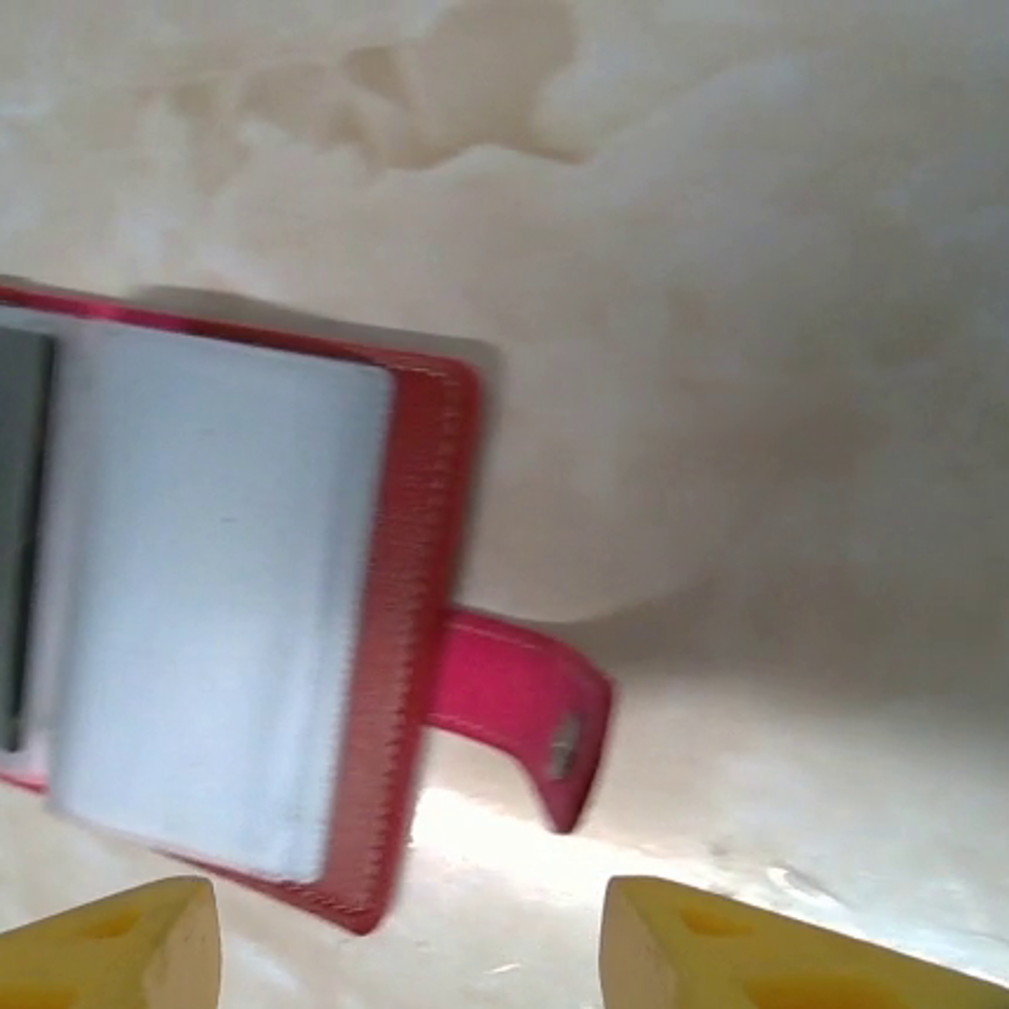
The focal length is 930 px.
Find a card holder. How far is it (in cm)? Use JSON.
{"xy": [409, 611], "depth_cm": 15.7}
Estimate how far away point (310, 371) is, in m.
0.161
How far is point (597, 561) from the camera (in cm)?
14.9
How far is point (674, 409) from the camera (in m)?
0.142
